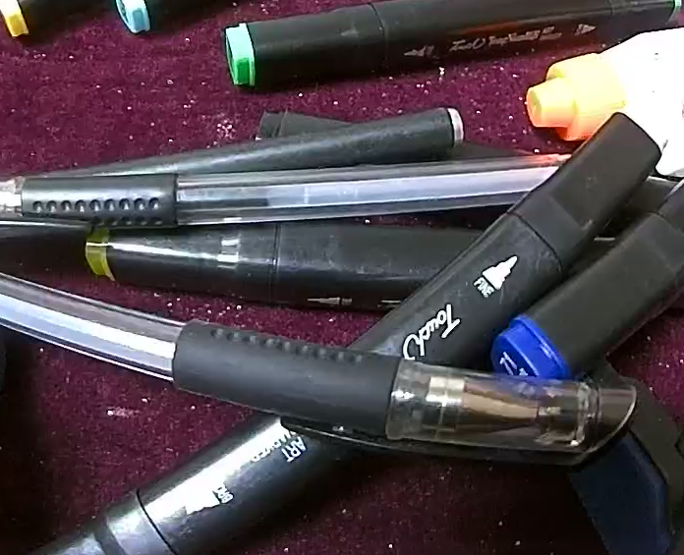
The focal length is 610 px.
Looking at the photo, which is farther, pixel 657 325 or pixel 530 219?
pixel 657 325

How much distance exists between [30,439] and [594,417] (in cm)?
9.6

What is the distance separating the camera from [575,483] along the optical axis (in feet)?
0.31

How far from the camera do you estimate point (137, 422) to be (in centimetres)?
10.7

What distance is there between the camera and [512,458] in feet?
0.26

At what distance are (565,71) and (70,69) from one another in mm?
124

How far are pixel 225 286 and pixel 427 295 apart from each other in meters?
0.04

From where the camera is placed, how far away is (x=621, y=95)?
0.13 meters

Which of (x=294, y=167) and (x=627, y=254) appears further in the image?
(x=294, y=167)

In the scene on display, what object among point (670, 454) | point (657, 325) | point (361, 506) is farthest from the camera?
point (657, 325)

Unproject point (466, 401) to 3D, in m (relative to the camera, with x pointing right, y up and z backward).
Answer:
(0.016, -0.016, -0.076)

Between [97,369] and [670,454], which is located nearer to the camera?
[670,454]

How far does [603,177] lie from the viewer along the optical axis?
0.10 meters

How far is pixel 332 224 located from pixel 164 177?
3.1 centimetres

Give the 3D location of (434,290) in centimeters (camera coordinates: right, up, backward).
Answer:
(1.4, -0.2, -9.2)

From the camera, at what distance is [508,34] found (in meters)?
0.15

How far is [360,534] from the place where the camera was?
104mm

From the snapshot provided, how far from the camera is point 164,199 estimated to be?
3.97 inches

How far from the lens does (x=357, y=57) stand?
0.455 ft

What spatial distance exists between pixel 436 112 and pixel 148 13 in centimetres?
8.0

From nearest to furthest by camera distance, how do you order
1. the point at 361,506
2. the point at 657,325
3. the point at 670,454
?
the point at 670,454 < the point at 361,506 < the point at 657,325

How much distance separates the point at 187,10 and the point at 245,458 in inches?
4.65

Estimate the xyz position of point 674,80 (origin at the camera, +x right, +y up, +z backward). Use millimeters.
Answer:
(84, 43, -128)
